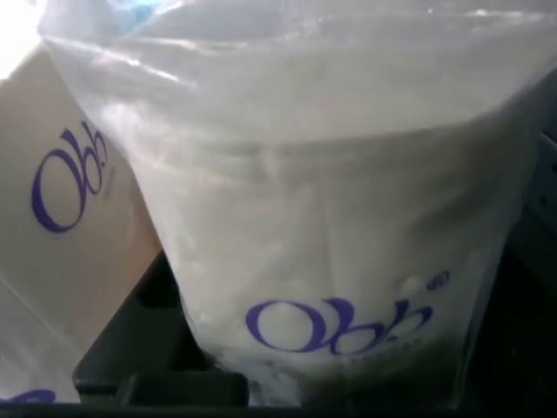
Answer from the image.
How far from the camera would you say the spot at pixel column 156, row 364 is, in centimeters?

About 7.4 centimeters.

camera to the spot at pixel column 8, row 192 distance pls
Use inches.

About 3.6 inches.

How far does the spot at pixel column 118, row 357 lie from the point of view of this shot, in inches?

About 3.0 inches.

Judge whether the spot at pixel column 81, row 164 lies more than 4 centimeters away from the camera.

Yep.

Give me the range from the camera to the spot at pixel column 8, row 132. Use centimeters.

About 8.8 centimeters.

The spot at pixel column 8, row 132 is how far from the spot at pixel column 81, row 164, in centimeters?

About 2.4 centimeters.

